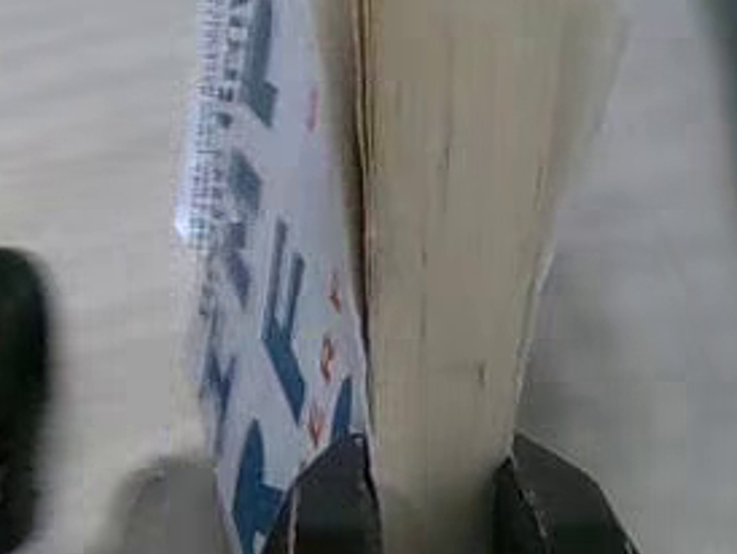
Pixel x=49, y=92 and the thin book at pixel x=461, y=98: which is further from the camera? pixel x=49, y=92
Pixel x=248, y=377 — depth? 18.6 centimeters
Which is the closer of the two, pixel x=695, y=539 or pixel x=560, y=49? pixel x=560, y=49
Find the real distance, not the image one, between pixel x=248, y=377 and the thin book at pixel x=461, y=98. 10.9 centimeters
Depth to pixel x=20, y=224, please. 65.0 centimeters
depth from camera for pixel x=14, y=165 64.9 centimeters
How far away from the viewer does pixel x=490, y=173 sit? 8.7 centimeters
